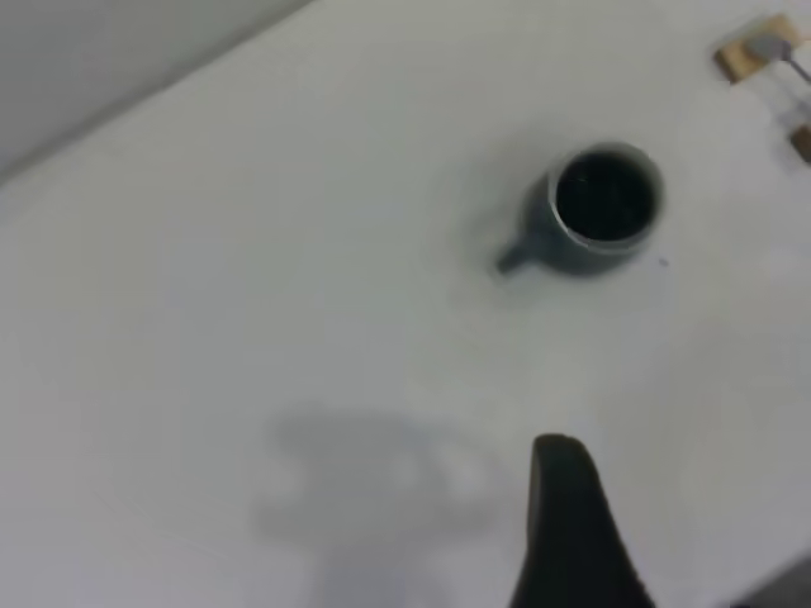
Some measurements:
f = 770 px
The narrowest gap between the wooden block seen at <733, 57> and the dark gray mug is 14 cm.
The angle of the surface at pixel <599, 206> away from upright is 65 deg.
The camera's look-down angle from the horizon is 81 deg.
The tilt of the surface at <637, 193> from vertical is 41 deg.
